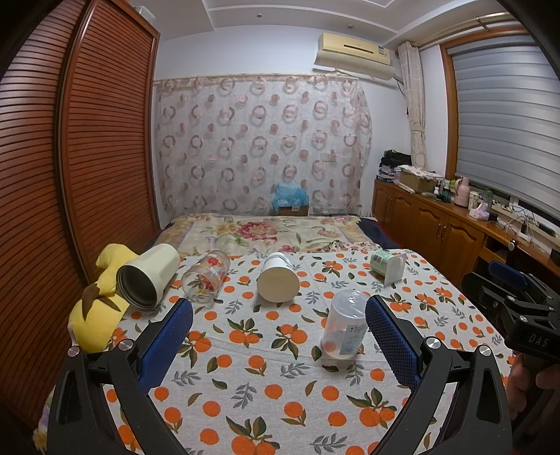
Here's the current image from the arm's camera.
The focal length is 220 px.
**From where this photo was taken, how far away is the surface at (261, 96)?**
Roughly 71.9 in.

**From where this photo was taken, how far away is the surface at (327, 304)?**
Roughly 14.0 in.

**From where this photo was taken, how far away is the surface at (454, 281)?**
Roughly 43.5 in.

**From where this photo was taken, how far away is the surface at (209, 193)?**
Roughly 85.1 in.

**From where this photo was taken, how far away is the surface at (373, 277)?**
Roughly 16.8 in.

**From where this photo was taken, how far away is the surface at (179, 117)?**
Roughly 70.9 in.

